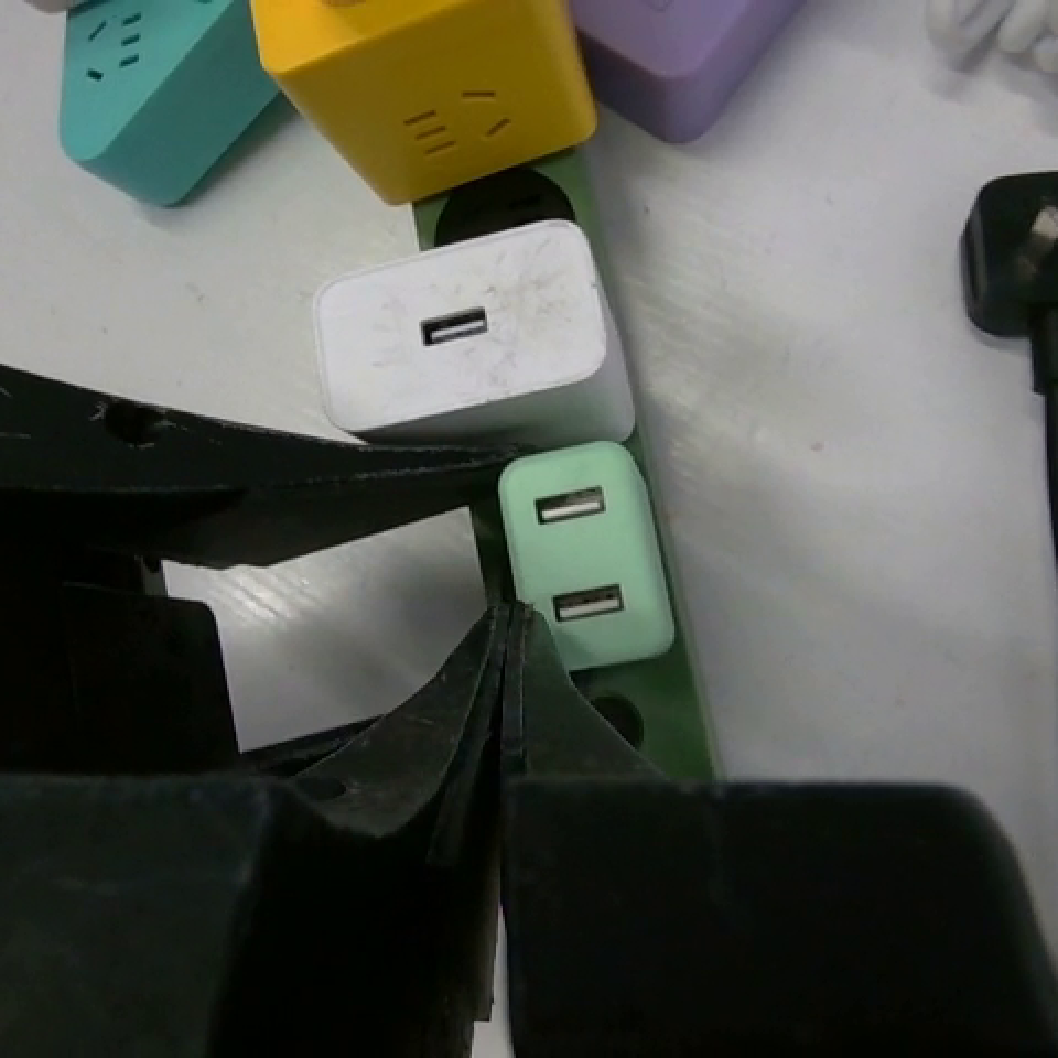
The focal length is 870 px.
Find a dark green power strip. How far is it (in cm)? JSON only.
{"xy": [664, 695], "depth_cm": 20.0}
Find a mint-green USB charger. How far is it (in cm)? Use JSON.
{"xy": [585, 578], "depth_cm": 15.8}
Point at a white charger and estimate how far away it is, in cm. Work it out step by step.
Location: (459, 353)
Opposite edges: (320, 373), (613, 324)
Apparent size = √((613 - 320)² + (373 - 324)²) = 297 px
Actual size ≈ 5.5 cm
Depth = focal length · actual size / apparent size = 870 · 5.5 / 297 = 16.1 cm
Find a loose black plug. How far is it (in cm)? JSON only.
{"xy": [1048, 254], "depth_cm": 19.9}
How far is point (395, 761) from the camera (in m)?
0.083
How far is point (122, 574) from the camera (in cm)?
17.3
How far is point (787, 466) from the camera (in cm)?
22.7
